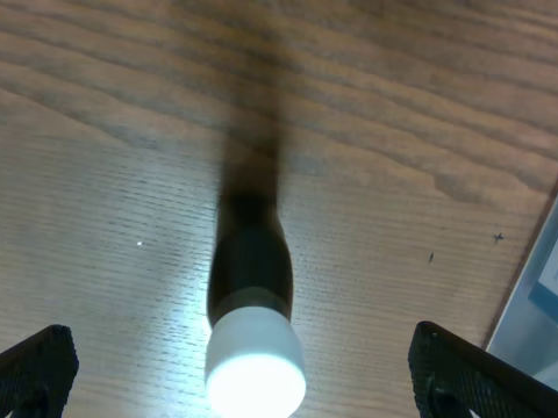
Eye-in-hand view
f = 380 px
Up/down to aim the fingers at the white cap (camera frame)	Down
